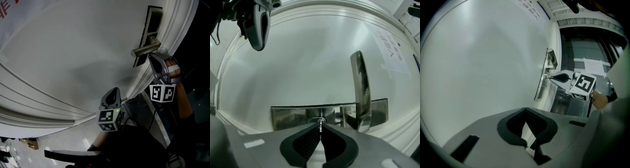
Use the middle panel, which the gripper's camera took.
In camera coordinates, the spot at (276, 127) has a depth of one hundred thirty-nine millimetres.
Along the camera's viewing axis, the spot at (368, 68) is one hundred fifty-one millimetres out.
In this image, the depth of the spot at (311, 56) is roughly one hundred eighty-one millimetres.
Comparing how far the spot at (308, 74) and the spot at (348, 93) are from the camera, the nearer is the spot at (348, 93).
Relative to the camera, the spot at (294, 56) is deeper than the spot at (332, 78) by thirty-two millimetres.
Measured in 3D, the distance from the spot at (311, 56) to the spot at (308, 74) is fifty-eight millimetres.
distance from the spot at (332, 78) to the spot at (294, 56) is roughly one hundred thirty-two millimetres
